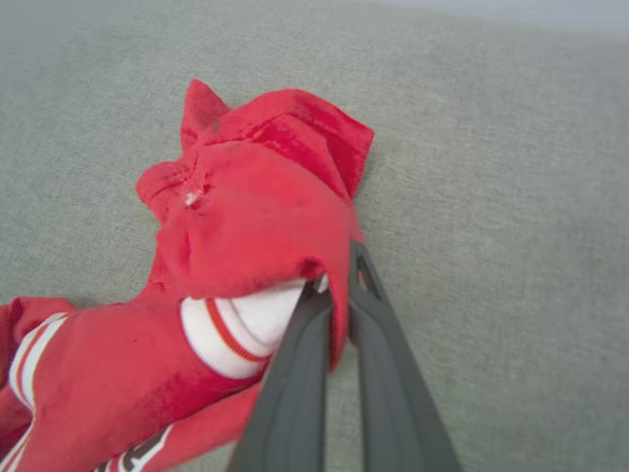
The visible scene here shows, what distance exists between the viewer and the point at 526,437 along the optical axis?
146 mm

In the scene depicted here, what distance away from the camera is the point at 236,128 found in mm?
181

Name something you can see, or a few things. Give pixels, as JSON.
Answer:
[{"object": "garment", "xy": [253, 222]}]

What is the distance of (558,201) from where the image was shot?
0.184 metres

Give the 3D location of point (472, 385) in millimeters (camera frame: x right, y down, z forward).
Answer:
(81, 76, 157)

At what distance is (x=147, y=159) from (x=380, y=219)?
0.173 metres

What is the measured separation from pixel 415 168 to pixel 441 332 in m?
0.103

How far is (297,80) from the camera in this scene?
0.827 ft

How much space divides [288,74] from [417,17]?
13.6 cm

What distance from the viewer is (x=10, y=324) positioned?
7.17 inches

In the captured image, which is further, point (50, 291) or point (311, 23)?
point (311, 23)

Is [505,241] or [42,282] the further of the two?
[42,282]

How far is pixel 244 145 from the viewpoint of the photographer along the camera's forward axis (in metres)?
0.148

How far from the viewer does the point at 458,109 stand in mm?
220

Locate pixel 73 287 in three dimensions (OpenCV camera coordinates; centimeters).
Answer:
(-15.4, 3.3, 21.1)

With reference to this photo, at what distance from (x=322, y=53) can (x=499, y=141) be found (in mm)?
159

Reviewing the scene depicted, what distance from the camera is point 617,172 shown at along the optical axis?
0.614ft

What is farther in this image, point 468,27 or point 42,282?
point 468,27
